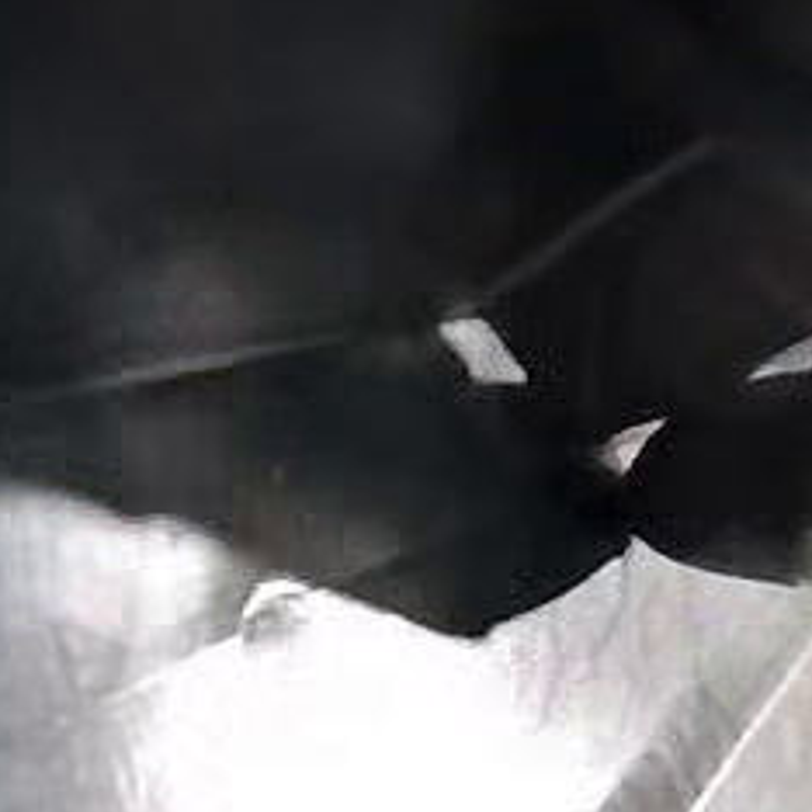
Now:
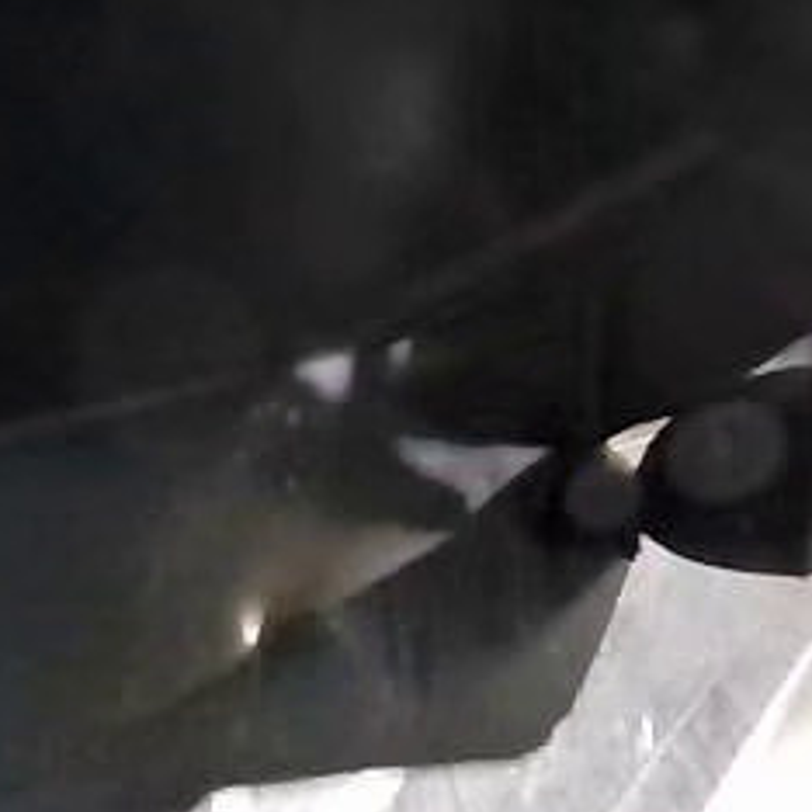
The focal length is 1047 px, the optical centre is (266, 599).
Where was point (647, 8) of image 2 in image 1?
on the gripper
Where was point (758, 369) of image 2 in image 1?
on the gripper
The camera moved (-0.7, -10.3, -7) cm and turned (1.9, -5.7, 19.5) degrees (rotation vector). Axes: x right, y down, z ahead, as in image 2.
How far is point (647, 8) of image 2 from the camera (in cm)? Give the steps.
Same point in image 1: it moves with the camera, so can't triangulate
Depth by eye ≈ 6.2 cm
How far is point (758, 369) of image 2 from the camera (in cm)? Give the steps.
Same point in image 1: it moves with the camera, so can't triangulate
Depth by eye ≈ 9.2 cm
